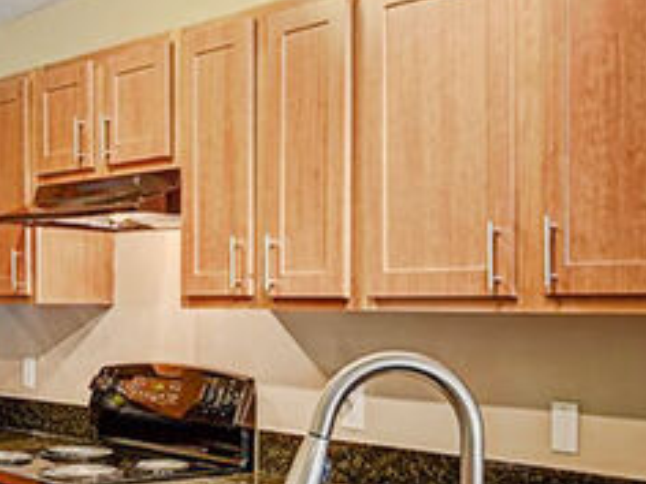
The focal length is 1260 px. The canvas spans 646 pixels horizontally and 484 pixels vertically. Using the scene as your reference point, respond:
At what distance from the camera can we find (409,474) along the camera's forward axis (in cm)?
323

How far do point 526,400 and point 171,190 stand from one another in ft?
3.60

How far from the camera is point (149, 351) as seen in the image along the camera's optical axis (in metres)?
4.07

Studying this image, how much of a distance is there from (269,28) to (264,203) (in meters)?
0.44

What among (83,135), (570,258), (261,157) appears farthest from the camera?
(83,135)

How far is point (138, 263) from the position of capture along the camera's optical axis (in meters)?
4.14

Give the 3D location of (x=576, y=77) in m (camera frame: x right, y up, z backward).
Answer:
(0.48, 0.31, -2.53)

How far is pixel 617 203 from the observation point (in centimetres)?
245

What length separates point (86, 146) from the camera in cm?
374

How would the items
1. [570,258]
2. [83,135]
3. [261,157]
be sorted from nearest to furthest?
[570,258]
[261,157]
[83,135]

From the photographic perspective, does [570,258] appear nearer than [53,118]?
Yes

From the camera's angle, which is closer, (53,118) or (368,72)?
(368,72)

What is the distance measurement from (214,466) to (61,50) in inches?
65.5

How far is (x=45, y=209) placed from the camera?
3744 mm

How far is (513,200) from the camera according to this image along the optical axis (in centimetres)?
261

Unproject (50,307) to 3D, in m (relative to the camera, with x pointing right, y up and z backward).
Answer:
(-1.00, -0.24, -4.52)

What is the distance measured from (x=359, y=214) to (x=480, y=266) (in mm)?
371

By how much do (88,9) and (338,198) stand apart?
1764 millimetres

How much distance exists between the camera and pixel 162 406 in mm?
3891

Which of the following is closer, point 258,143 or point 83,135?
point 258,143

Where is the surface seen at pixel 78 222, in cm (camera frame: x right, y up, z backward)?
(-73, 6, -371)

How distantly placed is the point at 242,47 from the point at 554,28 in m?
0.92

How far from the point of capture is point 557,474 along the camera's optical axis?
292cm
